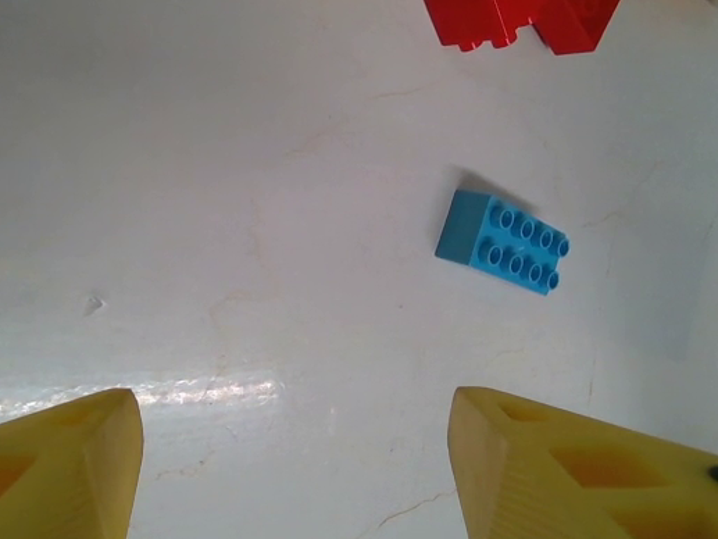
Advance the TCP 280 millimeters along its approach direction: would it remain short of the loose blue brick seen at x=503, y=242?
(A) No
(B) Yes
A
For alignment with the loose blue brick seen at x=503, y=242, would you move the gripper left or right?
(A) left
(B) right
B
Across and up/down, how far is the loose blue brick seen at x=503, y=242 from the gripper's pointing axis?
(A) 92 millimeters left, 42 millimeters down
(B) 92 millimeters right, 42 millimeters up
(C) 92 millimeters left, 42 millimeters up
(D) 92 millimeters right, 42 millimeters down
D
